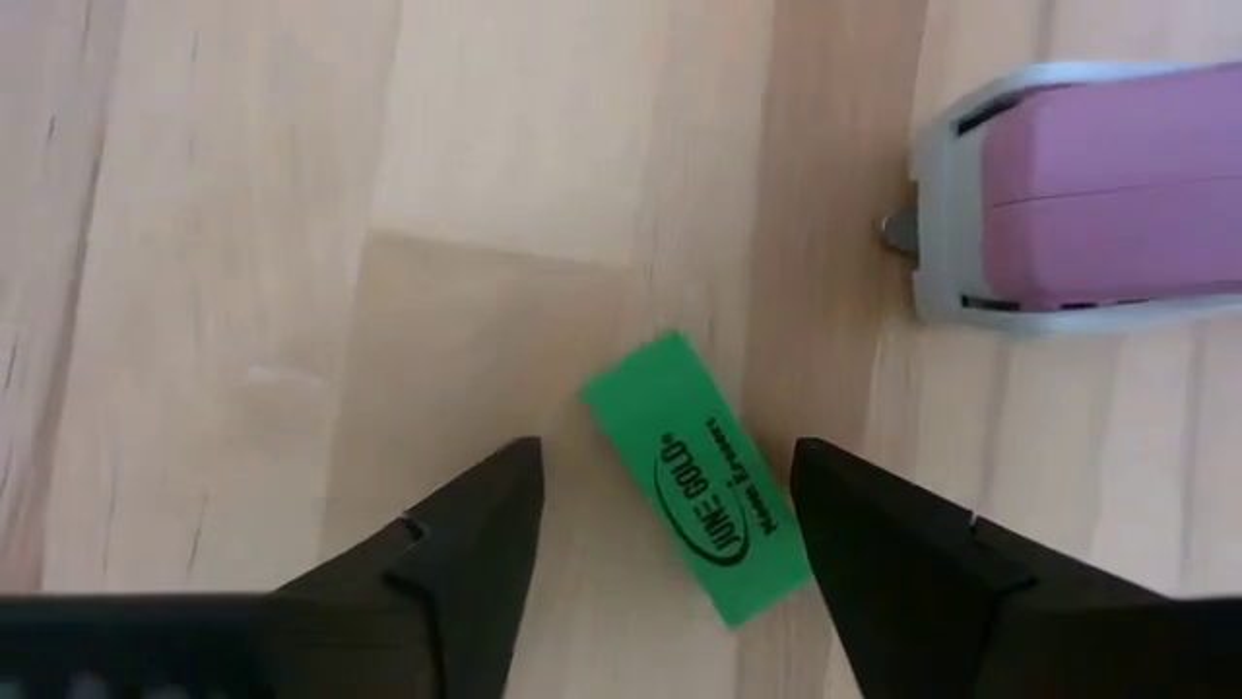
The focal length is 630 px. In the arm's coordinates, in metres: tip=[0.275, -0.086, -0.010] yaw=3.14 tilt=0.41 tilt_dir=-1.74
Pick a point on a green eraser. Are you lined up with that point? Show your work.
Green eraser: pixel (703, 476)
Going straight down, the gripper lands at: (676, 461)
Gap right in the image ≈ 0.003 m
Gap up in the image ≈ -0.001 m
Image right, in the arm's axes = (cos(yaw), sin(yaw)) = (cos(3.14), sin(3.14)) = (-1.000, 0.002)
Image up, in the arm's axes = (-sin(yaw), cos(yaw)) = (-0.002, -1.000)
Move = gap right × image right + gap up × image up = 0.003 × (-1.000, 0.002) + (-0.001) × (-0.002, -1.000) = (-0.003, 0.001) m
Target = tip + move = (0.275, -0.086) + (-0.003, 0.001) = (0.272, -0.085) m
Distance to move = √((-0.003)² + 0.001²) = 0.003 m
Lined up (within 0.02 m)? 0.003 < 0.02, so yes
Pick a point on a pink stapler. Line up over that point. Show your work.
Pink stapler: pixel (1107, 185)
Going straight down, the gripper lands at: (676, 461)
Gap right in the image ≈ 0.041 m
Gap up in the image ≈ 0.036 m
Image right, in the arm's axes = (cos(yaw), sin(yaw)) = (cos(3.14), sin(3.14)) = (-1.000, 0.002)
Image up, in the arm's axes = (-sin(yaw), cos(yaw)) = (-0.002, -1.000)
Move = gap right × image right + gap up × image up = 0.041 × (-1.000, 0.002) + 0.036 × (-0.002, -1.000) = (-0.041, -0.036) m
Target = tip + move = (0.275, -0.086) + (-0.041, -0.036) = (0.234, -0.122) m
Distance to move = √((-0.041)² + (-0.036)²) = 0.055 m
Already lined up (within 0.02 m)? 0.055 ≥ 0.02, so no
